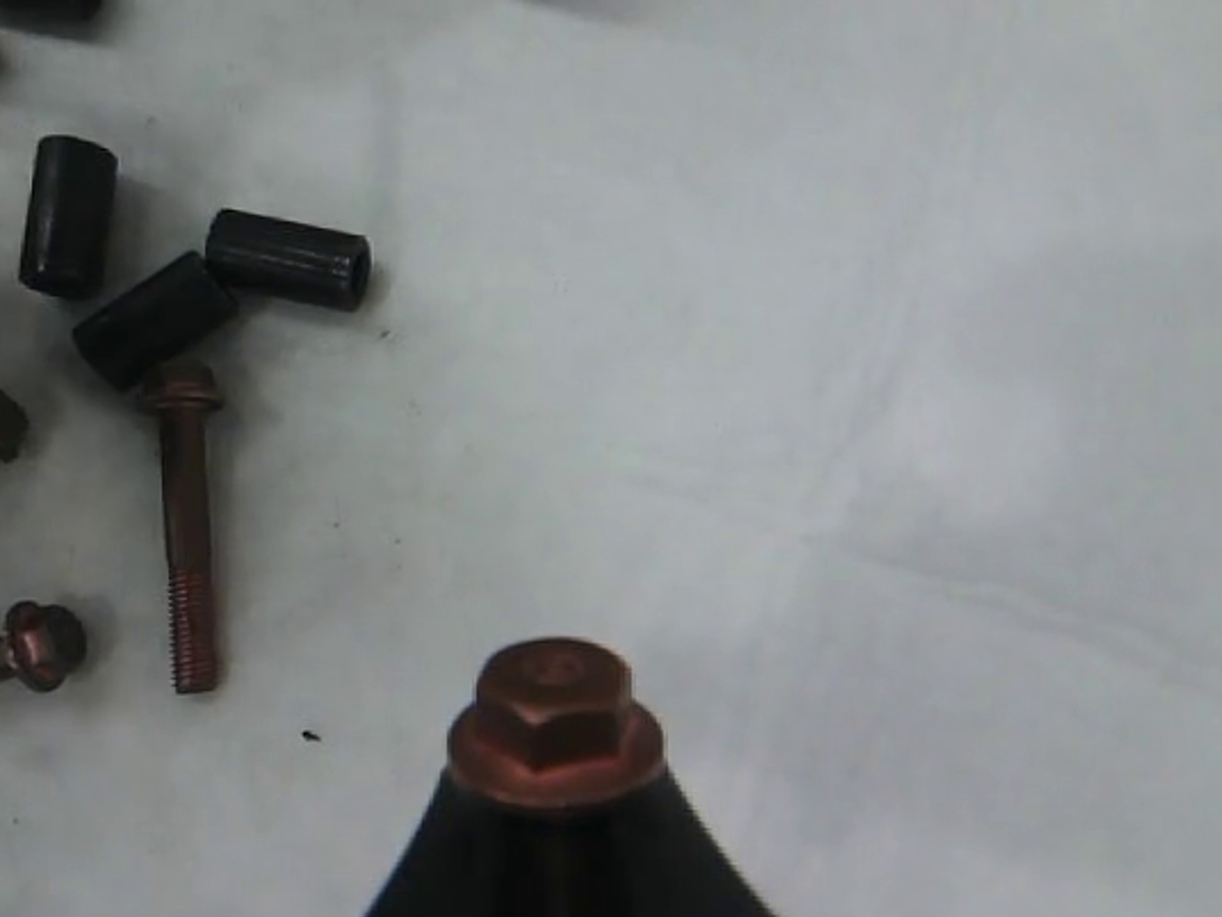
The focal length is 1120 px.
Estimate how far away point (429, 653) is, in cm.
24.4
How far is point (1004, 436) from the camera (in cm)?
24.4
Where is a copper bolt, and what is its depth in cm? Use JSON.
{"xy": [181, 393], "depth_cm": 24.4}
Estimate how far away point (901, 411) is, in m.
0.247
